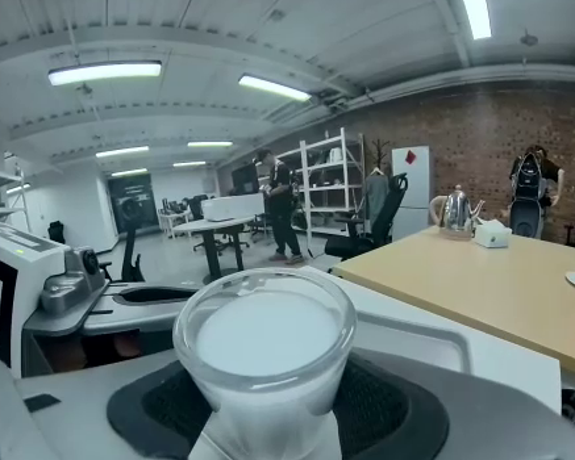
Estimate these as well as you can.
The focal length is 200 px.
How far is the point at (157, 270) from me, looking through this camera, in feet? A rough figure will do. Just the number.
Answer:
10
How far is the point at (348, 145) from me, looking through this camera, in feet? A rough figure will do. Just the number.
Answer:
12
How far is the point at (309, 128) from me, looking through this camera, in feet? A rough figure will do. Just the number.
Answer:
14
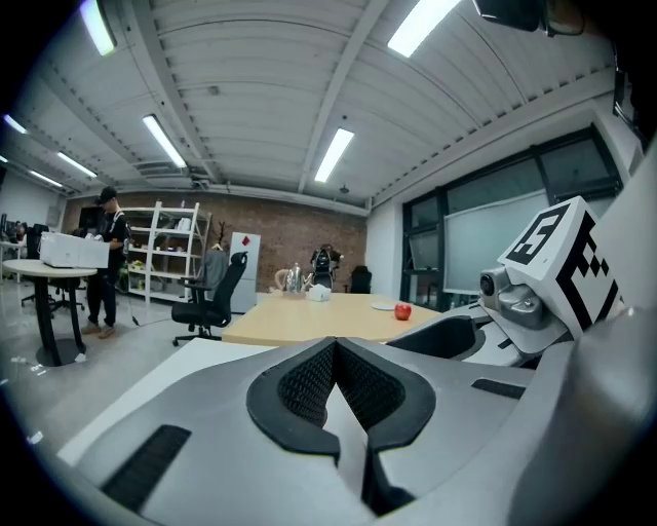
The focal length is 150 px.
How far is the brick back wall near (288, 231) from me, looking through this camera, in feet? A rough figure will do. Just the number.
Answer:
11
How far is the apple near (402, 311) from me, looking through this camera, in feet? A rough figure will do. Just the number.
Answer:
2
How far is the wooden table near (309, 322) from me, looking through this camera, in feet? A rough figure will do. Just the number.
Answer:
2
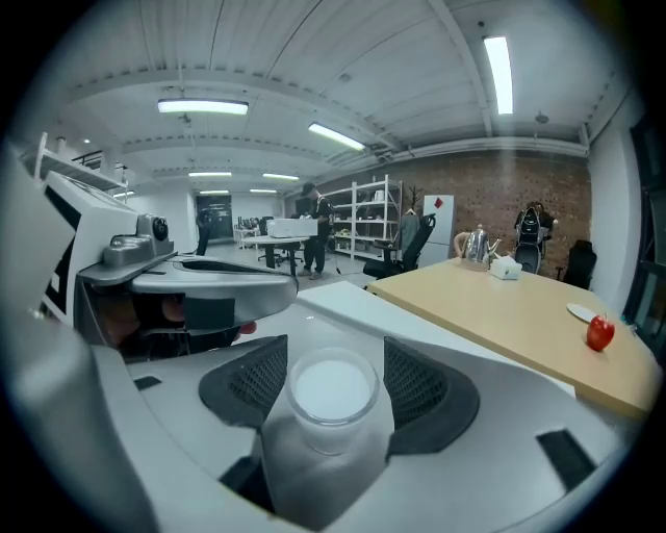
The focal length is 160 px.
How far is the point at (315, 284) from me, looking through this camera, in feet? A rough figure will do. Just the number.
Answer:
8
How far is the point at (309, 186) from me, looking through this camera, in feet? A rough figure will do. Just the number.
Answer:
7
How far is the point at (357, 195) from me, looking through this camera, in feet? A rough figure will do. Just the number.
Answer:
14
